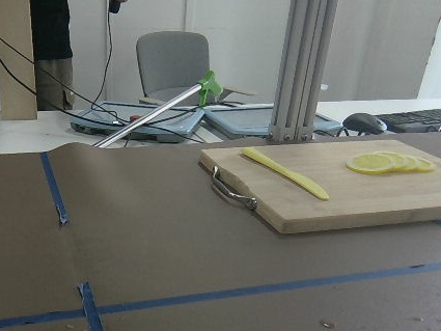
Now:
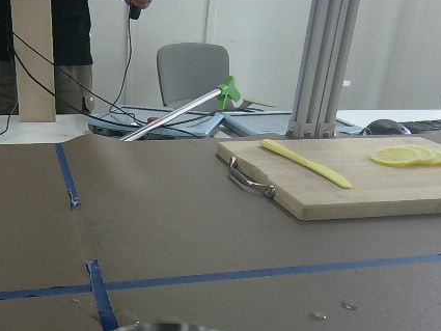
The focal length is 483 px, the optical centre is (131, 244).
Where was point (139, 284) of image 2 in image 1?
[130, 307]
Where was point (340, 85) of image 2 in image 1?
[318, 88]
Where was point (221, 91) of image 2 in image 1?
[202, 86]
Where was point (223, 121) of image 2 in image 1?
[204, 117]
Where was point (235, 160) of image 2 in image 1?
[217, 170]
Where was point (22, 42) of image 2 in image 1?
[2, 41]
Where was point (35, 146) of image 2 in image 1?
[21, 156]
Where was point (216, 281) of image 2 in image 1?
[202, 302]
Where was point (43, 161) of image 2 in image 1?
[29, 173]
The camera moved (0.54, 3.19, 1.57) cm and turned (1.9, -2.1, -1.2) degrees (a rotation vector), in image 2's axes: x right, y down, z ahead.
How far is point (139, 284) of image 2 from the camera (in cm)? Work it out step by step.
Match in image 1: (130, 307)
Lens distortion: small
Without the rotation = (130, 307) rotated by (-1.9, 2.1, 1.2) degrees = (146, 324)
Parallax in y = 324 - 284 = 40 px
Pixels from centre = 324 - 244 = 80 px
Depth = (focal length × move down - pixels from centre × move ahead) / parallax = (483 × 3.19 - 80 × 1.57) / 40 = (1540.77 - 125.6) / 40 = 1415.17 / 40 = 35.4 cm
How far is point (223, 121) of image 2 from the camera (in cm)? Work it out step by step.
Match in image 1: (204, 117)
Lens distortion: small
Without the rotation = (204, 117) rotated by (-1.9, 2.1, 1.2) degrees = (224, 135)
Parallax in y = 135 - 121 = 14 px
Pixels from centre = 135 - 244 = -109 px
Depth = (focal length × move down - pixels from centre × move ahead) / parallax = (483 × 3.19 - (-109) × 1.57) / 14 = (1540.77 - (-171.13)) / 14 = 1711.9 / 14 = 122.3 cm
